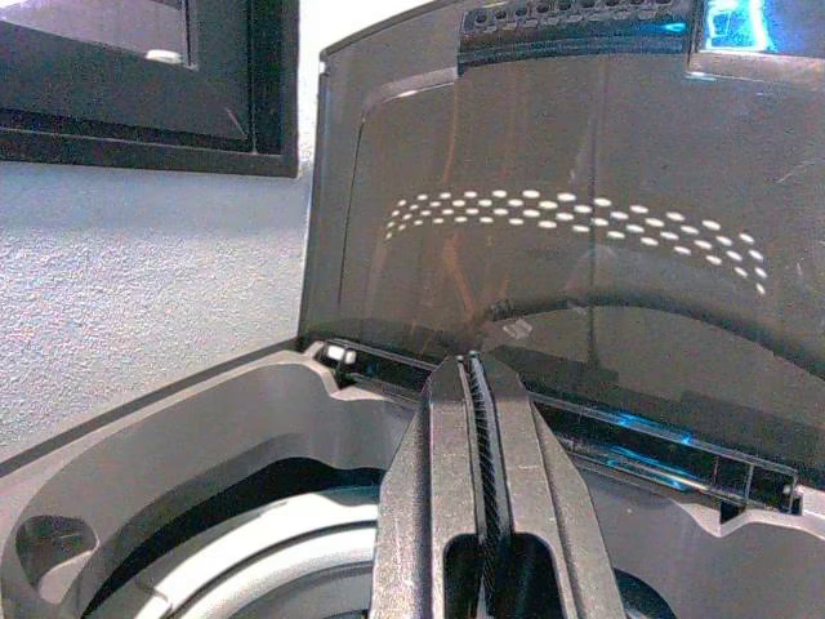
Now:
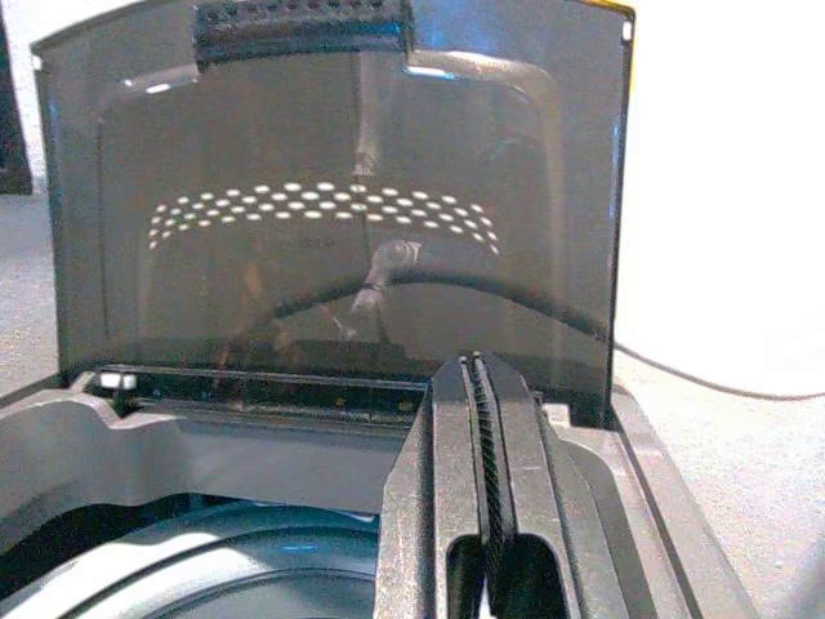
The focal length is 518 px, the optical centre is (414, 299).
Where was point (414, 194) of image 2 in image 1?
[667, 214]
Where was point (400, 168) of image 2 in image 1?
[655, 184]
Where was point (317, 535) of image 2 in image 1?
hidden
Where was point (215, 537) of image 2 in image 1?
hidden
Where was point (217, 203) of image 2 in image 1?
[453, 203]
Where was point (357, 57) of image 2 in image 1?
[626, 60]
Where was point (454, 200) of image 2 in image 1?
[718, 227]
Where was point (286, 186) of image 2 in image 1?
[525, 193]
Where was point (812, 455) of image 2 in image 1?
out of view
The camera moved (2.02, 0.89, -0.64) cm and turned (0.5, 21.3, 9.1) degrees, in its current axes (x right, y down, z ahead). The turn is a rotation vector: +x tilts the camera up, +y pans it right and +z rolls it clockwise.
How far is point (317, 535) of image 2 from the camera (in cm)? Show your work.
In image 1: hidden, so can't triangulate
Depth ≈ 41.9 cm
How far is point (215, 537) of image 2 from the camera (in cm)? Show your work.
In image 1: hidden, so can't triangulate
Depth ≈ 41.6 cm
